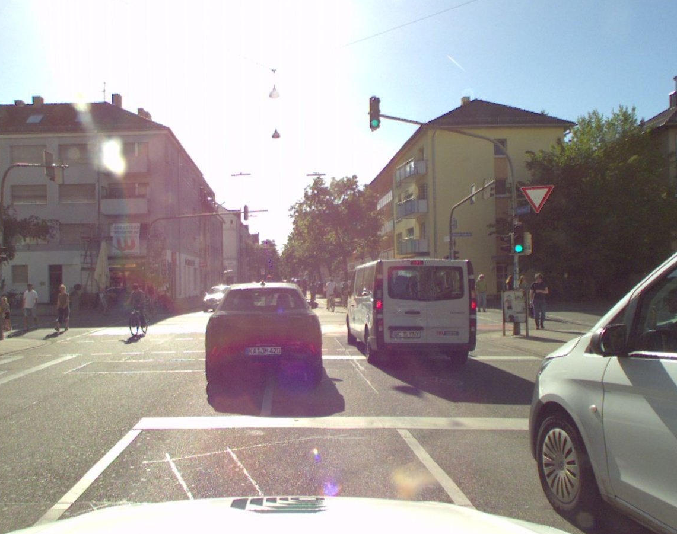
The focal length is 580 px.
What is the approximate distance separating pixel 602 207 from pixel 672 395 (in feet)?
107

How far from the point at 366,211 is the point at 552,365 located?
155ft

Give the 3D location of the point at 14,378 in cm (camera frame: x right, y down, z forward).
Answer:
(-562, 190, 926)

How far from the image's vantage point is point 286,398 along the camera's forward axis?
25.1ft

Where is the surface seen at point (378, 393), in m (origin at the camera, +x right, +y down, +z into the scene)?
(0.48, 1.70, 7.88)

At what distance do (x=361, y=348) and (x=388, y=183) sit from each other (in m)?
50.0

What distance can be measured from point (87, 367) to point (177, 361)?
5.60 feet

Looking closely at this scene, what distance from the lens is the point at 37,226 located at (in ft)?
107

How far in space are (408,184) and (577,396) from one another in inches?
1781

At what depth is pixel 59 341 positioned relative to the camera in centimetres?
1582

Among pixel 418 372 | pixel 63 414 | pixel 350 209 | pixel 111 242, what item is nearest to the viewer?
pixel 63 414

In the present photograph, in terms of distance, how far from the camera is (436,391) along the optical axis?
27.1 feet

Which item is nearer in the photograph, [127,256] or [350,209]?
[127,256]

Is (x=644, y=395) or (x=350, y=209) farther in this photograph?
(x=350, y=209)

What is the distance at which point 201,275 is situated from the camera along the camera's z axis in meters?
55.4

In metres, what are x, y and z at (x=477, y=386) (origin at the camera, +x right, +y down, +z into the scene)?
(1.97, 1.74, 8.76)

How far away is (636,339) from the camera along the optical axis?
129 inches

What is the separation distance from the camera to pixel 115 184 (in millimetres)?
39245

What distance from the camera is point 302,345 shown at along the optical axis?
27.2 ft

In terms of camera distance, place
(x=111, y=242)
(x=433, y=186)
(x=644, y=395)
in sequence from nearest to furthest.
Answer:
(x=644, y=395) < (x=111, y=242) < (x=433, y=186)

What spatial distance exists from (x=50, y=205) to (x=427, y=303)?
36019 mm

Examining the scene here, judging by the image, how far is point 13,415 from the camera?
643 cm
